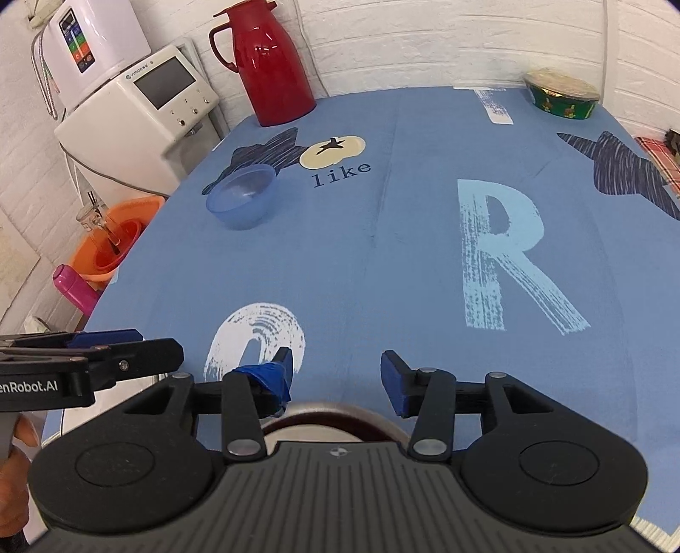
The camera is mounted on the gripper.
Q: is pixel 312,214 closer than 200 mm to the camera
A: no
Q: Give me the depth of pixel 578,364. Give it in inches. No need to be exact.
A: approximately 8 in
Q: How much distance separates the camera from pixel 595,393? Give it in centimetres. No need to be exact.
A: approximately 17 cm
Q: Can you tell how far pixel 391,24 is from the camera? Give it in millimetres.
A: approximately 494 mm
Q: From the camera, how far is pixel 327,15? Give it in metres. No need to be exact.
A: approximately 0.50 m
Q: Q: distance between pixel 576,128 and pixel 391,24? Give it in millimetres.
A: approximately 415 mm
